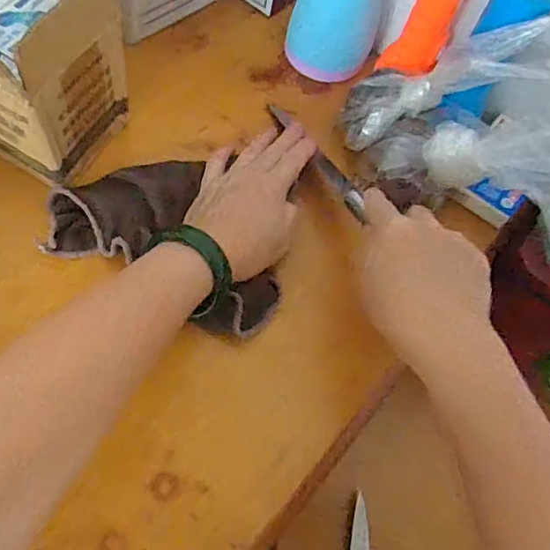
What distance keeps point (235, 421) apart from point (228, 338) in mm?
60

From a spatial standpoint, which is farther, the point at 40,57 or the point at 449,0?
the point at 449,0

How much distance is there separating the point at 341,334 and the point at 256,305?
67 mm

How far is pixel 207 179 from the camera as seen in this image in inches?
18.15

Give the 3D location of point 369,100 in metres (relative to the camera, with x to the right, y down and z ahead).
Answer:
(0.082, -0.155, 0.488)

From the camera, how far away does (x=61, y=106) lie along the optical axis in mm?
384

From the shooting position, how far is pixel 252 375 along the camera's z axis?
0.417 metres

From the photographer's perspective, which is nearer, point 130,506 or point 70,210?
point 130,506

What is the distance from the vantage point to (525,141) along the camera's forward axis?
0.414 meters

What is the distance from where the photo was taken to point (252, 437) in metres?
0.401

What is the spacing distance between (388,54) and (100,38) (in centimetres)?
27.6

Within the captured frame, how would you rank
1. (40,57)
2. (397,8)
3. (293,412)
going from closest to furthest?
(40,57), (293,412), (397,8)

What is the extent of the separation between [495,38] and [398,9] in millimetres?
158

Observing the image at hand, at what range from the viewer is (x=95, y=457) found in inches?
14.92

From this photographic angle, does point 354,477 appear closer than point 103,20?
No

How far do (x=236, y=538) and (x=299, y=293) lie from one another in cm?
17.7

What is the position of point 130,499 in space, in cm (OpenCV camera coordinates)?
(-9.6, 14.6, 37.2)

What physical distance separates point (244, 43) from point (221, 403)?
0.365 metres

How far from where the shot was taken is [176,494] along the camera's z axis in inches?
14.89

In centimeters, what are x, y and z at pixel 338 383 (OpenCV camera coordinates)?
(4.4, 7.8, 41.9)

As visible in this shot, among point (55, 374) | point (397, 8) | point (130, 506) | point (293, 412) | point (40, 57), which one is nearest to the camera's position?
point (55, 374)

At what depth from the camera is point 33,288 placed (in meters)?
0.415

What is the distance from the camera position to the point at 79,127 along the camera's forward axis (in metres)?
0.423
